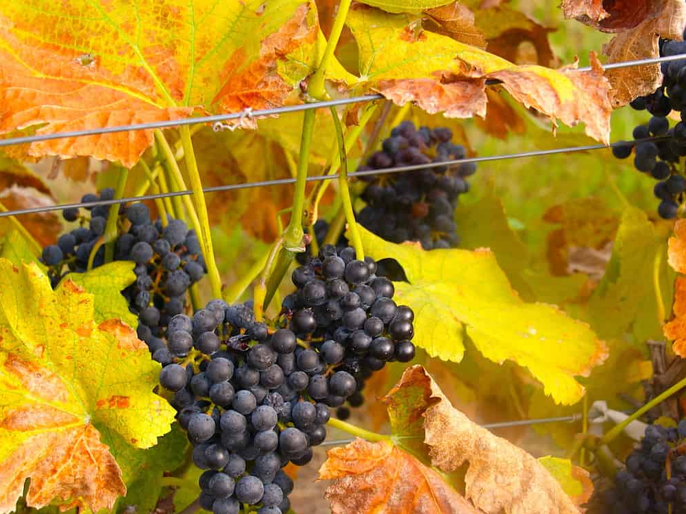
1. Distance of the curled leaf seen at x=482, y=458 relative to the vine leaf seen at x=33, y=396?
Around 21 centimetres.
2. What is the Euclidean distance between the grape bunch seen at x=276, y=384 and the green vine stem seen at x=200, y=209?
The distance is about 10 centimetres.
